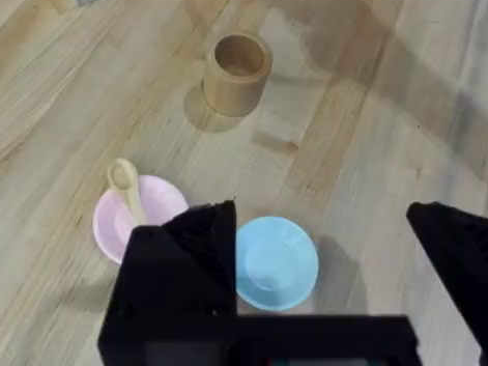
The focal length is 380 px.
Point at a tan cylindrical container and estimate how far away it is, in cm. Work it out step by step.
Pixel: (238, 59)
Edge pixels: (221, 113), (249, 33)
Span in the image = √((249 - 221)² + (113 - 33)²) = 85 px
Actual span ≈ 7.7 cm
Depth = focal length × actual span / span in the image = 380 × 7.7 / 85 = 34.4 cm
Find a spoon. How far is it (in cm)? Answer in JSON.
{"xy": [121, 170], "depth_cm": 32.3}
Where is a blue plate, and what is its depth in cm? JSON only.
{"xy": [276, 251], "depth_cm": 32.9}
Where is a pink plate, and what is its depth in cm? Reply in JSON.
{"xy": [163, 200], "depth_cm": 32.9}
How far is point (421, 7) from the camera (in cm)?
46.0
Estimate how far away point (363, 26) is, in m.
0.438
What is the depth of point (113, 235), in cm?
31.4
